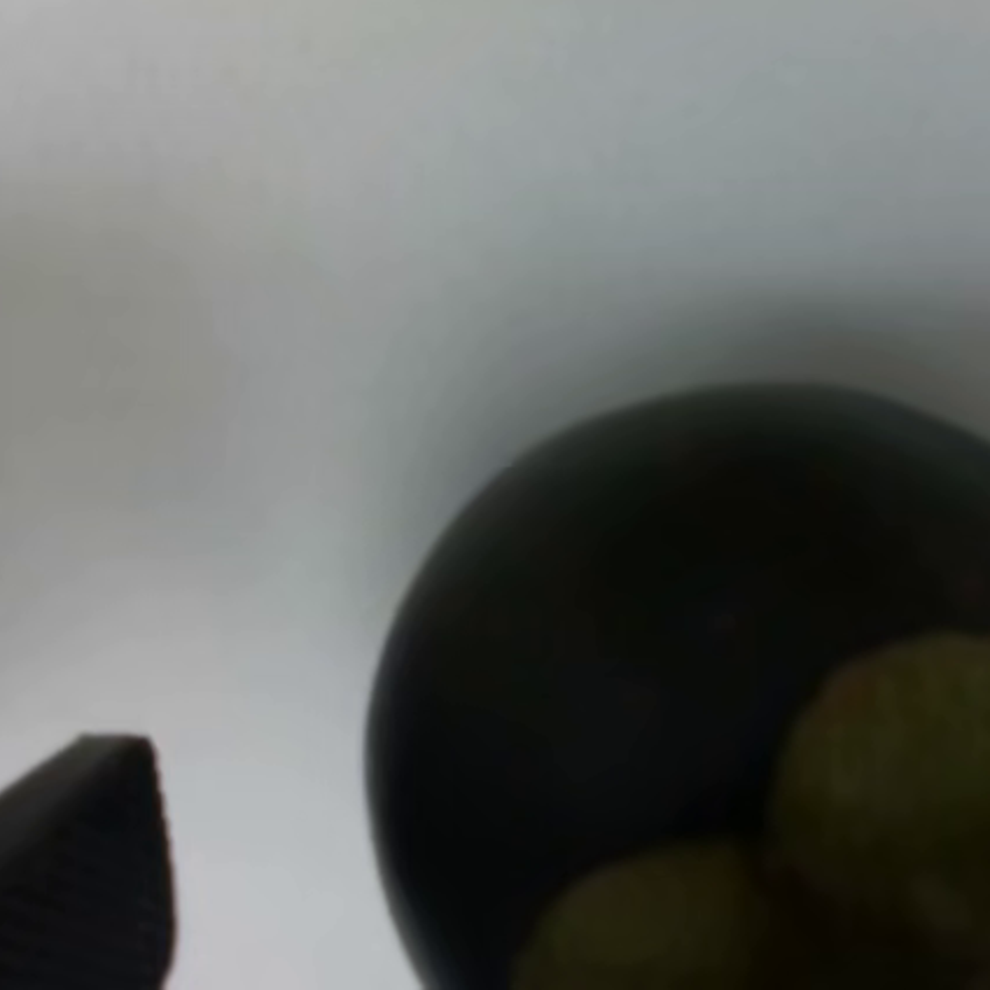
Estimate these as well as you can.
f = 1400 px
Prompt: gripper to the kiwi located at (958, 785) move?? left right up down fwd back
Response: Right 13 mm; up 23 mm; back 29 mm

